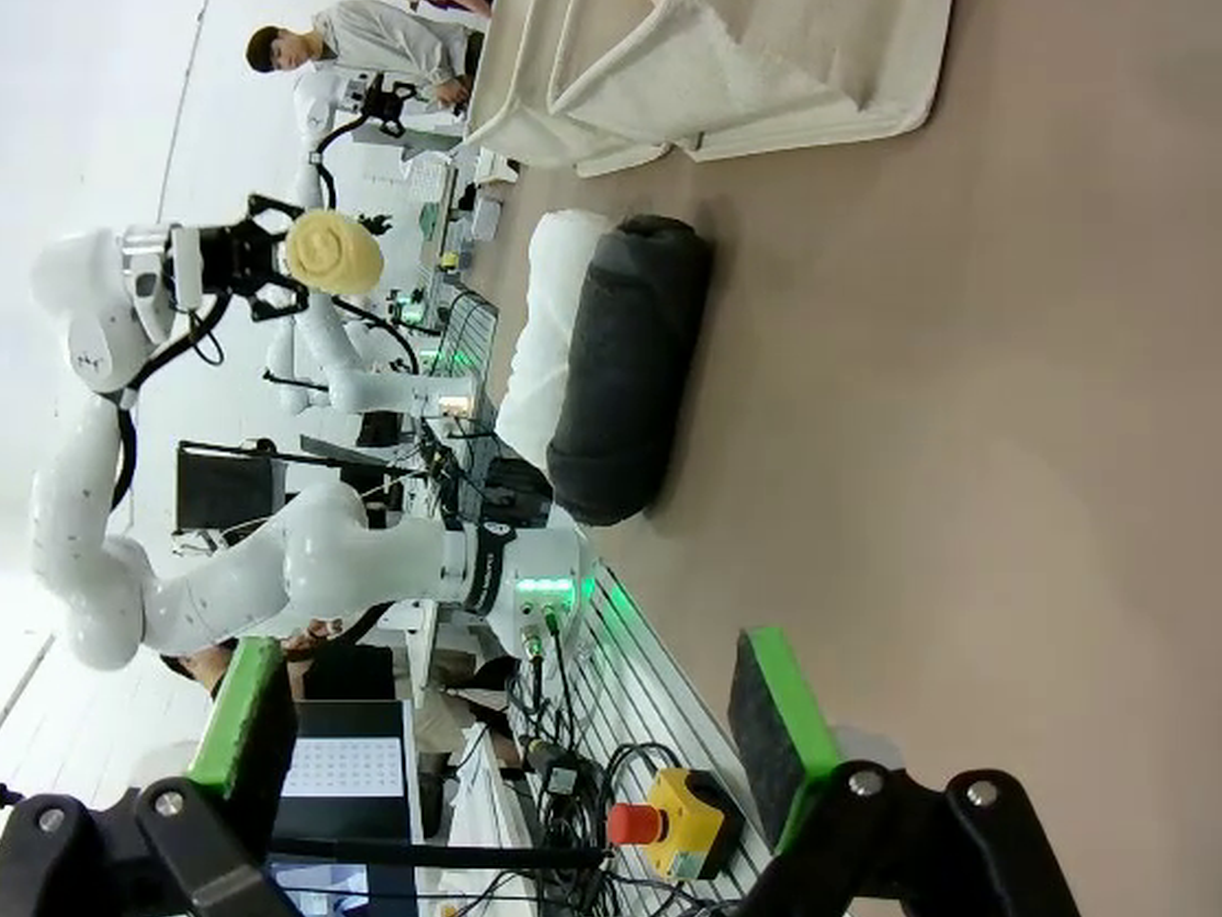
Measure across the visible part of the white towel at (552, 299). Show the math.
Real size ~ 21.0 cm
Endpoints: (514, 448), (576, 211)
Size in the image = sqrt((576 - 514)**2 + (448 - 211)**2) = 245 px
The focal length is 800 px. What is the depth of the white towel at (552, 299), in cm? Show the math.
Distance = focal length * real size / size in the image = 800 * 21.0 / 245 = 68.6 cm
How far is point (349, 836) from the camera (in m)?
1.13
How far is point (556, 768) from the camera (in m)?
0.94
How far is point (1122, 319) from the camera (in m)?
0.20
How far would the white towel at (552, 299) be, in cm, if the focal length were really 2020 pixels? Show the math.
Distance = focal length * real size / size in the image = 2020 * 21.0 / 245 = 173.1 cm
